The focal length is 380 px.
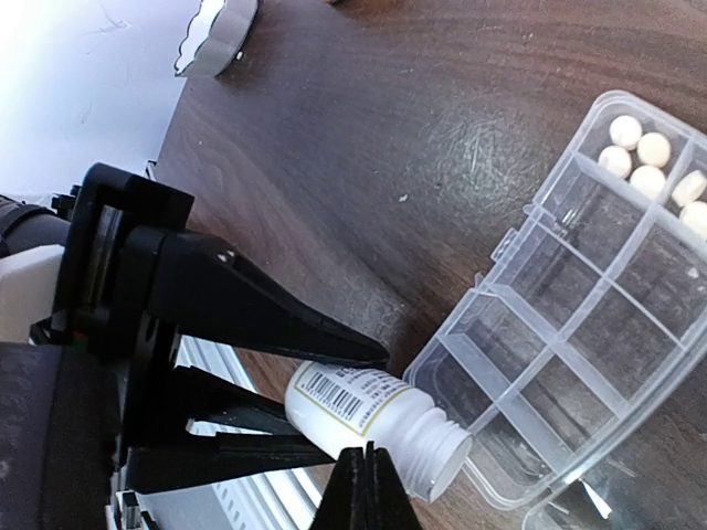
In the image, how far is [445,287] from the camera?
14.5 cm

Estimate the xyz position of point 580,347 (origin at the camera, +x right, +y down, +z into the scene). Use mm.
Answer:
(71, 27, 104)

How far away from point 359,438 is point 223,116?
13.50 inches

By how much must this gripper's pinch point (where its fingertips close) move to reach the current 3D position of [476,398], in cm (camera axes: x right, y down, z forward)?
(4.1, -0.5, 3.5)

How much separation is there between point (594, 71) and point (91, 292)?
17.8 centimetres

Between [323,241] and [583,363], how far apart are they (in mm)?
143

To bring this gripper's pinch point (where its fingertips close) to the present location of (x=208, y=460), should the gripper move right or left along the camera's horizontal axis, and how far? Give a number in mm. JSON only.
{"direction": "left", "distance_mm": 46}

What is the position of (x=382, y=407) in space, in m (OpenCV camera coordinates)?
(0.007, 0.040, 0.098)

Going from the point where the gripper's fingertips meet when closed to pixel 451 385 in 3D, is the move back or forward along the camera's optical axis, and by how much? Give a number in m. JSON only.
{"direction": "forward", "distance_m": 0.042}

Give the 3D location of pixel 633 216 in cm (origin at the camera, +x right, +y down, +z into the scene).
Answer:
(8.6, -1.4, 9.6)

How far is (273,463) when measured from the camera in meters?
0.10

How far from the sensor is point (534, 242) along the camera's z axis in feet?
0.40

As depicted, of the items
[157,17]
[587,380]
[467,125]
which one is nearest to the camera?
[587,380]

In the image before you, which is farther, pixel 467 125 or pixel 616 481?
pixel 467 125

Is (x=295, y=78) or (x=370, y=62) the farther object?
(x=295, y=78)

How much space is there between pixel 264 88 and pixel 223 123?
77 mm

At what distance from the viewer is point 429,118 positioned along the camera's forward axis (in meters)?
0.16

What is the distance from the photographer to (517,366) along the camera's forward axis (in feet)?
0.39

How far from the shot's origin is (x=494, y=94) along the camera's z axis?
0.14 m

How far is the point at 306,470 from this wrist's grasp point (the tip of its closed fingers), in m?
0.12

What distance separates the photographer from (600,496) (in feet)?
0.29

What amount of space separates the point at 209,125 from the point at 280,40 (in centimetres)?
13.7

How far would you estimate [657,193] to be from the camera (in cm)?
8.8

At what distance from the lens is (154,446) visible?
0.09 m

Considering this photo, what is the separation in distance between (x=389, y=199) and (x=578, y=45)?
108 mm

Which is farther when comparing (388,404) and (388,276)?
(388,276)

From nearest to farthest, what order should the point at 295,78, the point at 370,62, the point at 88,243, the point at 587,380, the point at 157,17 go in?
the point at 88,243 → the point at 587,380 → the point at 370,62 → the point at 295,78 → the point at 157,17
